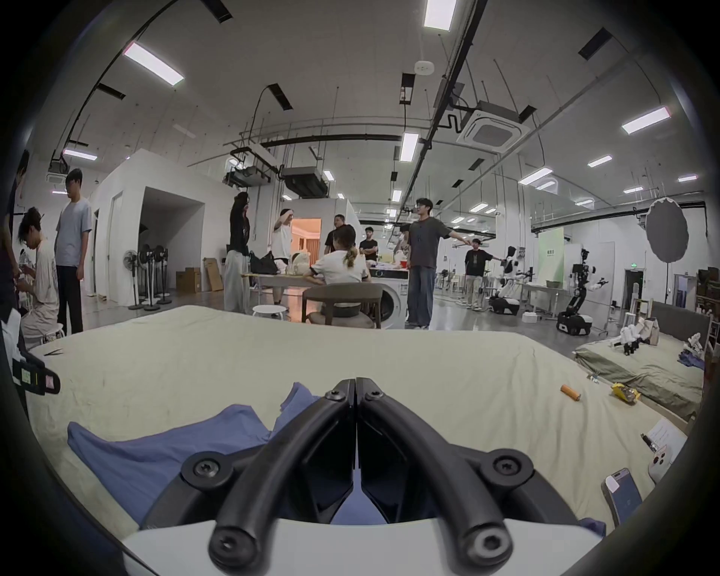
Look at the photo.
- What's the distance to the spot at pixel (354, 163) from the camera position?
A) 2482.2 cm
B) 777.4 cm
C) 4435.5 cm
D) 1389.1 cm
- B
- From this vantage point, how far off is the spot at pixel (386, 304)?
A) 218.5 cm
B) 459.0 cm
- A
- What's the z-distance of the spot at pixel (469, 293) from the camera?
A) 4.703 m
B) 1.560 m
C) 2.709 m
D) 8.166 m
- A
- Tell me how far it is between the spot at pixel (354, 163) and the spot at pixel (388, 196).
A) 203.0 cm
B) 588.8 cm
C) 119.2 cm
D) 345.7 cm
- A
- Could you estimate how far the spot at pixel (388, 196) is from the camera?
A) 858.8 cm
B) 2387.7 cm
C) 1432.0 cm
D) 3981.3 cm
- A
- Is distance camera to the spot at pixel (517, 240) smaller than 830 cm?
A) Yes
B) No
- A
